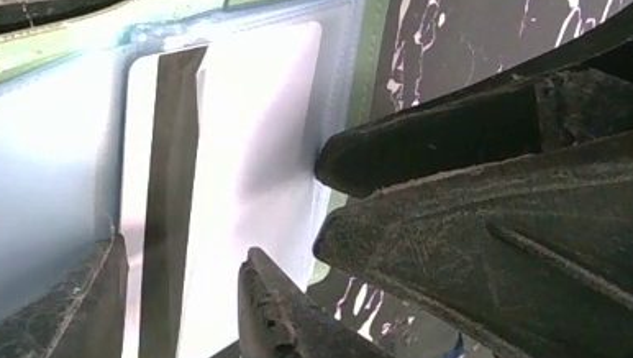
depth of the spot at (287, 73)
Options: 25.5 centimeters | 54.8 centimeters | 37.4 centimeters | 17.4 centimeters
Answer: 17.4 centimeters
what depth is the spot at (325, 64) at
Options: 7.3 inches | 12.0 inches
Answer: 7.3 inches
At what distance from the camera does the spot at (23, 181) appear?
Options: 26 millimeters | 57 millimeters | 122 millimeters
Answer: 122 millimeters
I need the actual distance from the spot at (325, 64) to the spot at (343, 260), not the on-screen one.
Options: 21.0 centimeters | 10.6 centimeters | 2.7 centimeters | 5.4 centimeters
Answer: 5.4 centimeters
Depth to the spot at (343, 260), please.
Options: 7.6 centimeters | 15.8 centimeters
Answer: 15.8 centimeters
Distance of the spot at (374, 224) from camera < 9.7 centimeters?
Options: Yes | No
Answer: No
